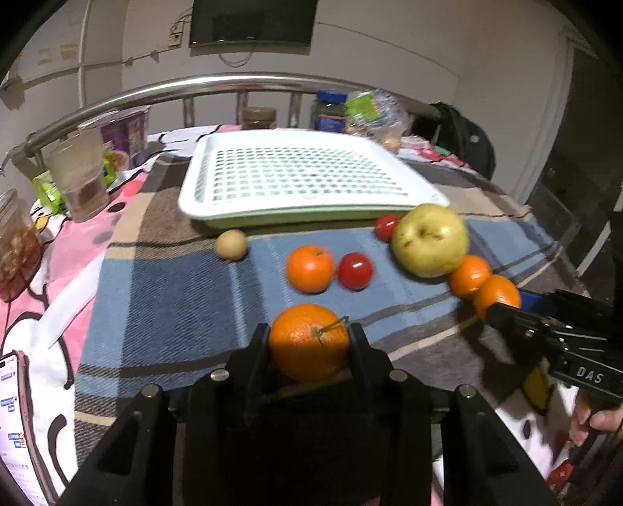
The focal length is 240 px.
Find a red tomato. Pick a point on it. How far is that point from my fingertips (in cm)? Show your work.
Where the fingertips would meet: at (307, 330), depth ≈ 13.1 cm
Red tomato: at (355, 269), depth ≈ 18.0 cm
Forward = object depth - fingertip depth = 18.0 - 13.1 = 4.9 cm
Right of the fingertips ≈ 3.7 cm
Down from the fingertips ≈ -3.4 cm
Straight-line distance = √(forward² + right² + down²) = √(4.9² + 3.7² + (-3.4)²) = 7.0 cm
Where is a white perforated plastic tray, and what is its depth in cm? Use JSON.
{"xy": [288, 174], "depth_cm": 30.0}
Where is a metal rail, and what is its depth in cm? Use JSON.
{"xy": [185, 88], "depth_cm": 40.7}
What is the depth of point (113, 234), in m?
0.180
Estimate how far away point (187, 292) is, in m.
0.167
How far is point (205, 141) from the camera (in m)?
0.311
